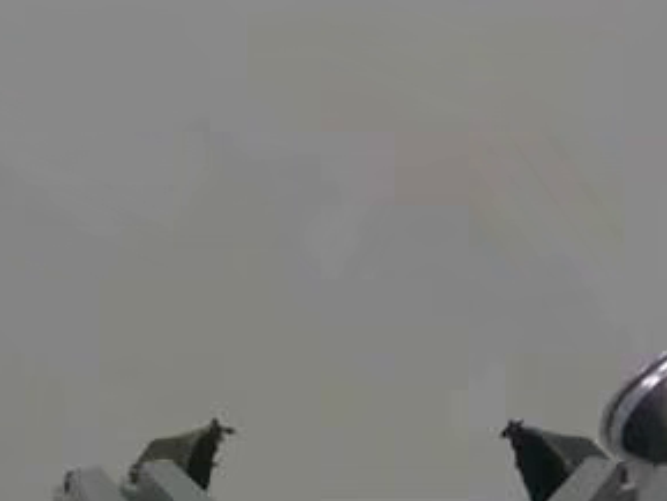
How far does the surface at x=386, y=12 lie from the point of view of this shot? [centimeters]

63.2cm

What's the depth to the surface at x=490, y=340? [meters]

0.629m

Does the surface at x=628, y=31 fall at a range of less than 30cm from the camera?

no

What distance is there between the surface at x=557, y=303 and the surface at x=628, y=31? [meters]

0.238m

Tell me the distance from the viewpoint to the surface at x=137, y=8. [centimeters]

61.5cm

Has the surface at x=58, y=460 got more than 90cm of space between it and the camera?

no

